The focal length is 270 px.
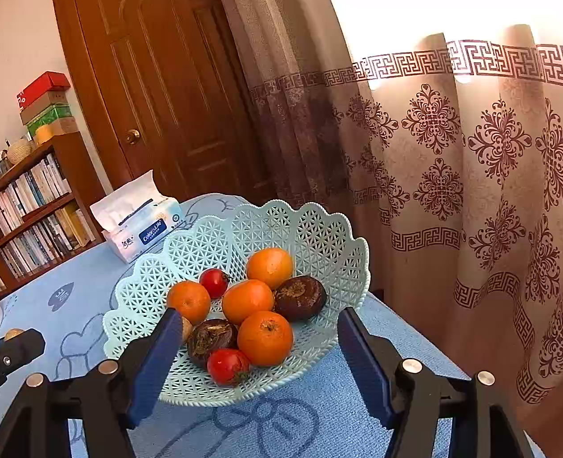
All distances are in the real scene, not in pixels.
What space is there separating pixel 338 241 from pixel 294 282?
0.051 meters

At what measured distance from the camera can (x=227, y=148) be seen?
1225 mm

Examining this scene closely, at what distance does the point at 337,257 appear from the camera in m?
0.221

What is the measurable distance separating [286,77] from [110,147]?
2.933 feet

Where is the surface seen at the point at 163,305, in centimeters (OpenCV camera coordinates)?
(-11.1, 7.2, 23.4)

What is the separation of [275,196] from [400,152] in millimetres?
874

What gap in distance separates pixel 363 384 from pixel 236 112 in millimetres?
1264

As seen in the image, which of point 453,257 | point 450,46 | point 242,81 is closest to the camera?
point 450,46

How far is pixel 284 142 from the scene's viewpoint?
35.09 inches

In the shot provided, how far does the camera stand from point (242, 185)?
4.277ft

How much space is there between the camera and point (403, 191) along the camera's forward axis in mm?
553

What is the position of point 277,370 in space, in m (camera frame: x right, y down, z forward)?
(-0.001, 0.094, 0.166)

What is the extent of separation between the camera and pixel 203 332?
0.182 m

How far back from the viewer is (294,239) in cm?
26.8

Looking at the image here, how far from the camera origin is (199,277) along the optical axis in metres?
0.254

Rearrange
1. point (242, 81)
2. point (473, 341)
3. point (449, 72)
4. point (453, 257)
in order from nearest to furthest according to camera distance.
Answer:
point (449, 72), point (473, 341), point (453, 257), point (242, 81)

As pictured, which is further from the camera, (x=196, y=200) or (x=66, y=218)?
(x=66, y=218)

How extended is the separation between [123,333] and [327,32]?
33.29 inches

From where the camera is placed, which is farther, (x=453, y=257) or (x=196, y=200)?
(x=453, y=257)

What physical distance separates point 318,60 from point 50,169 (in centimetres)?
117.3

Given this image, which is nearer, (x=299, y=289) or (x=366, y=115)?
(x=299, y=289)

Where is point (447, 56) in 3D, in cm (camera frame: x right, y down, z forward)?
(31.4, -31.9, 36.2)

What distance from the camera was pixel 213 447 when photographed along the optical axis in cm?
12.6
